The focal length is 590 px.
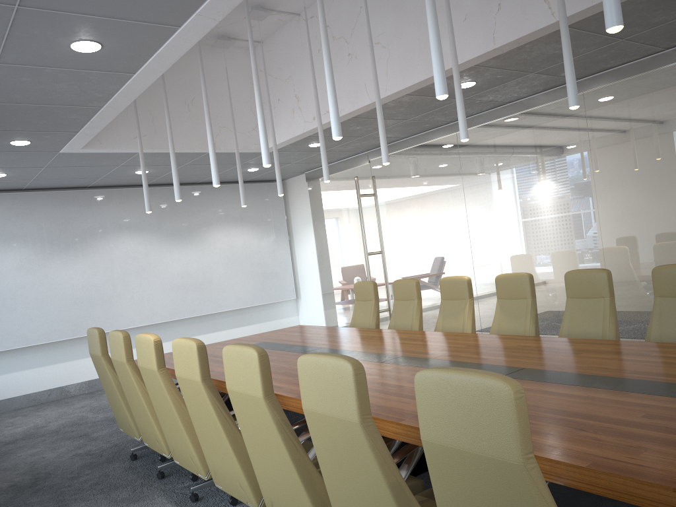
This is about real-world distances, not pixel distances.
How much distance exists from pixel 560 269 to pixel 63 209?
7.83 metres

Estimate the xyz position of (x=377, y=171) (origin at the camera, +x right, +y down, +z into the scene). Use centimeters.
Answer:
(68, -140, 1003)

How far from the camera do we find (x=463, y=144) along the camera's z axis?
8.47 meters

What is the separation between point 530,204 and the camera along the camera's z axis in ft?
25.2

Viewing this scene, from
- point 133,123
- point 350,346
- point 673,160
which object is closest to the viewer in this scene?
point 350,346

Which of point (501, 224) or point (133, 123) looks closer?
point (133, 123)

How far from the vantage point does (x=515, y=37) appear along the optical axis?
5.13 metres

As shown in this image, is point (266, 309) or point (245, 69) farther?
point (266, 309)

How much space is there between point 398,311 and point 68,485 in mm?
3990

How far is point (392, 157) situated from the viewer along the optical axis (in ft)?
31.8

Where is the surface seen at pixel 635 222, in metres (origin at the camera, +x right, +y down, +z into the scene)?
(3.36, -0.35, 6.62)

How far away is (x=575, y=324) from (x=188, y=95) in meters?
5.76

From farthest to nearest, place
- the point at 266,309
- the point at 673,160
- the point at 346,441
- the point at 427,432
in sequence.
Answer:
the point at 266,309 → the point at 673,160 → the point at 346,441 → the point at 427,432

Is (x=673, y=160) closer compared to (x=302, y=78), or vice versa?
(x=673, y=160)

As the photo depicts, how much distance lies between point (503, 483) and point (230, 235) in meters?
10.1

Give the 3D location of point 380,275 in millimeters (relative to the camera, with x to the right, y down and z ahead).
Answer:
(746, 388, 10263)

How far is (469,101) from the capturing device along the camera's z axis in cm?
733

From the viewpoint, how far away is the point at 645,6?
4748mm

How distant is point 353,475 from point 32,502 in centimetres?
396

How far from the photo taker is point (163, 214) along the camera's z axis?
1080 cm

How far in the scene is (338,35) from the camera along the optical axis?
7.07m

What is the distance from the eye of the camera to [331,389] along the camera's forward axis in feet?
8.23

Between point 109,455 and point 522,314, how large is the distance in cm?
456
